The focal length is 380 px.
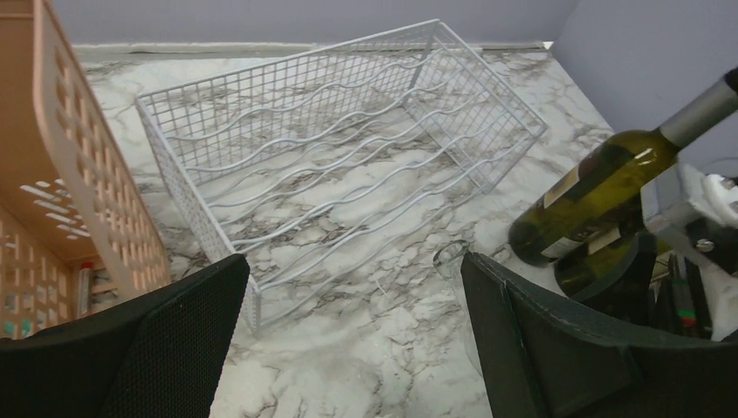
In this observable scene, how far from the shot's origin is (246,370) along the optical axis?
357 mm

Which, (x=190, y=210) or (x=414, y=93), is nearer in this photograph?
(x=190, y=210)

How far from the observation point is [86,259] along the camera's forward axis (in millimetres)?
352

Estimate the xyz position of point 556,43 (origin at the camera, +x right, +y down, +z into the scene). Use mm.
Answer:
(420, -388, 852)

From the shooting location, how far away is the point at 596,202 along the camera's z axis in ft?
1.288

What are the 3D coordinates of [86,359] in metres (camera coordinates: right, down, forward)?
(-0.049, 0.025, 0.064)

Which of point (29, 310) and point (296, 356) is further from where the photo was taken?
point (296, 356)

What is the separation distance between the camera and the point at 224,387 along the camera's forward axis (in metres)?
0.346

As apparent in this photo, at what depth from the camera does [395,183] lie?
0.521 m

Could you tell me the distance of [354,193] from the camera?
1.621 feet

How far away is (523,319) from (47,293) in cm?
36.2

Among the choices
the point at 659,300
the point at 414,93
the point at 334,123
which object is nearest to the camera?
the point at 659,300

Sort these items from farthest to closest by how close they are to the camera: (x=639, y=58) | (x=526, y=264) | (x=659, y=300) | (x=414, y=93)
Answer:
(x=639, y=58) → (x=414, y=93) → (x=526, y=264) → (x=659, y=300)

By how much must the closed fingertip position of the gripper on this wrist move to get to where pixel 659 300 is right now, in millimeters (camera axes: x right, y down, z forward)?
(184, 35, 81)

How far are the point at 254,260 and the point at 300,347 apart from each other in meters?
0.107

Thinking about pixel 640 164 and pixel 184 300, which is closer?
pixel 184 300

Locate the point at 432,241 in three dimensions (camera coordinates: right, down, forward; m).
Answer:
(0.077, 0.036, 0.486)

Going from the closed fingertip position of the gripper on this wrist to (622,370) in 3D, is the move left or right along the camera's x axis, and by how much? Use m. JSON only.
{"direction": "right", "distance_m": 0.046}

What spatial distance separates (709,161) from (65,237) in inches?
35.13

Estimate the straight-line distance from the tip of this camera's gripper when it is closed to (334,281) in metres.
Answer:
0.284

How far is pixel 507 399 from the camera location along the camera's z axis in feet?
0.345

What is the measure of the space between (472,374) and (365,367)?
119mm

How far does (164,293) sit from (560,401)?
9.8cm

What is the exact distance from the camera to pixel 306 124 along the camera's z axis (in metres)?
0.535

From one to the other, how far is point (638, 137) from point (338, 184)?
0.331 metres

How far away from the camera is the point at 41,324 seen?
27.9 cm

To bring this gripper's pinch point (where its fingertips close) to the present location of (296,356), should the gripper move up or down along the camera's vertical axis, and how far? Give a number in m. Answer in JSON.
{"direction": "down", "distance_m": 0.124}
